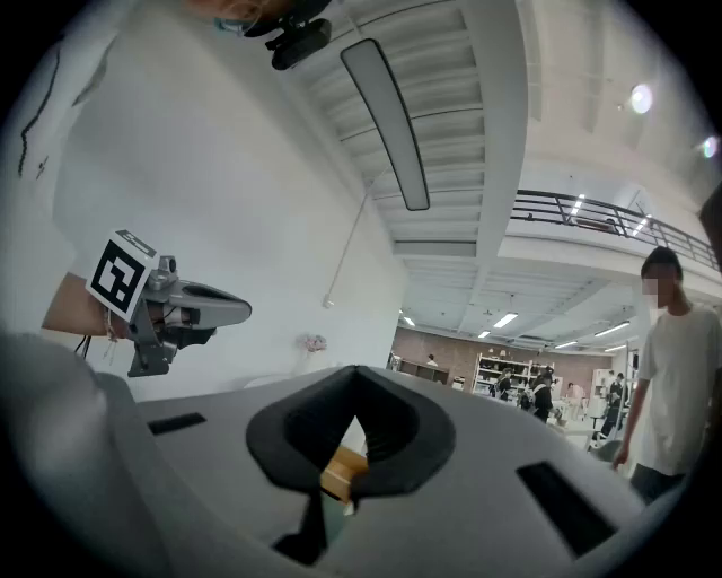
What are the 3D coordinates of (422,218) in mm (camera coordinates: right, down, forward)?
(733, -795, 1875)

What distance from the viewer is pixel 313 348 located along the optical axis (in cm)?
106.6

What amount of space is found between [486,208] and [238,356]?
2233 millimetres

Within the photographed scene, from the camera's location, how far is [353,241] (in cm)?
156.6

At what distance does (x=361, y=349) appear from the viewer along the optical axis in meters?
1.924

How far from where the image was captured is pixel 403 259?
2.876 meters

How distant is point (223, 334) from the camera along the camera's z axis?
2.247 ft

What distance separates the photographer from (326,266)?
1.297 m

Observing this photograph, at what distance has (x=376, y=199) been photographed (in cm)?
179.8

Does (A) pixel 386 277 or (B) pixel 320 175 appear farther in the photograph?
(A) pixel 386 277

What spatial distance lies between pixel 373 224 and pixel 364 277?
621 millimetres

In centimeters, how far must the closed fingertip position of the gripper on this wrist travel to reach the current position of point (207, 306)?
17.2

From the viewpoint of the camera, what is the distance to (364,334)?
1960mm

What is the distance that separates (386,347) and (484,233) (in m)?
2.117

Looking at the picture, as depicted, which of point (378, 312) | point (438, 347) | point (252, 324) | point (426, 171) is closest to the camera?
point (252, 324)

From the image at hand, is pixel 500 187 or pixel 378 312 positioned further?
pixel 378 312

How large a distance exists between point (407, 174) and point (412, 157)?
13.3cm

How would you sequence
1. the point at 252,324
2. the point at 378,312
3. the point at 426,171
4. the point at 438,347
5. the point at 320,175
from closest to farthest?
the point at 252,324, the point at 320,175, the point at 426,171, the point at 378,312, the point at 438,347

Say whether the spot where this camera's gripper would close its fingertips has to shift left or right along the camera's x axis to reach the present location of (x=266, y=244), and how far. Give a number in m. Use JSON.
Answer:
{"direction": "left", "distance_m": 0.503}

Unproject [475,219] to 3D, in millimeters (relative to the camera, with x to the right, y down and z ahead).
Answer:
(1262, -727, 1600)

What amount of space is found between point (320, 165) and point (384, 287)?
1.637 m

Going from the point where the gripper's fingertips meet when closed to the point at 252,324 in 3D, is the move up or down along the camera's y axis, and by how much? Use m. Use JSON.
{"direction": "down", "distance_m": 0.154}

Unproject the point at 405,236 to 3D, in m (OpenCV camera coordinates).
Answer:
(0.630, -0.688, 2.289)

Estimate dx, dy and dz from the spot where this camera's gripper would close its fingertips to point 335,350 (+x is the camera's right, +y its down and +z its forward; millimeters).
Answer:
(-217, 536, 1388)

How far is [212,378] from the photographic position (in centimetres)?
62.2

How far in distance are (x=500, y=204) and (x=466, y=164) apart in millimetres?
446

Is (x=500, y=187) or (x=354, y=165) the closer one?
(x=500, y=187)
